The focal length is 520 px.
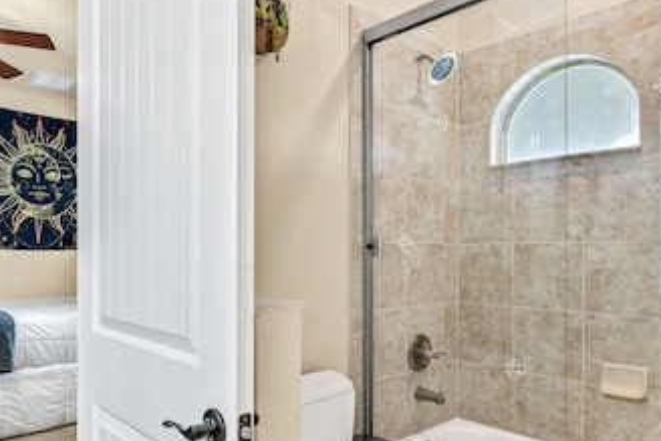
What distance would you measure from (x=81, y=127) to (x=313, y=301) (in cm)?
105

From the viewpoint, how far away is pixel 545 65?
2.17m

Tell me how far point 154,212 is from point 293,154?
1.01 meters

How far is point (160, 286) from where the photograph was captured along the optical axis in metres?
0.98

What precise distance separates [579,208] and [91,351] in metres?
1.85

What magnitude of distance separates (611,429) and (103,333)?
1885mm

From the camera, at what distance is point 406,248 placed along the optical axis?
226 centimetres

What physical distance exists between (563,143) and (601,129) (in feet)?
0.45

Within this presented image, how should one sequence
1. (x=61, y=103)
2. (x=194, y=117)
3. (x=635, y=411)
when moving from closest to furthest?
(x=194, y=117) < (x=635, y=411) < (x=61, y=103)

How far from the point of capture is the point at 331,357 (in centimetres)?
201

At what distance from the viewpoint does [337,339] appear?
2.05m

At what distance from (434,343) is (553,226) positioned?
0.69 metres

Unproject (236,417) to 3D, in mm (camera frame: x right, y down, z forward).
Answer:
(-152, 316, 791)

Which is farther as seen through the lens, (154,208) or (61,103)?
(61,103)

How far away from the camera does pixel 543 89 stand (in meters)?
2.20

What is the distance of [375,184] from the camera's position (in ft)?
7.22

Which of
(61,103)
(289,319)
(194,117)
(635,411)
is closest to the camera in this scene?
(194,117)

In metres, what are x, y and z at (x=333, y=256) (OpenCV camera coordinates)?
(0.00, 0.15, 2.07)

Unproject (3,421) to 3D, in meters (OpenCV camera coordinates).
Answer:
(-1.89, 1.16, 2.74)

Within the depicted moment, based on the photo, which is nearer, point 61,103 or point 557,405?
point 557,405

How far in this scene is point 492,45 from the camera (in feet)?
7.25

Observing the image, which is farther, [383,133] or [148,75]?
[383,133]

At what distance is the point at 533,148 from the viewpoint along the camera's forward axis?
222cm
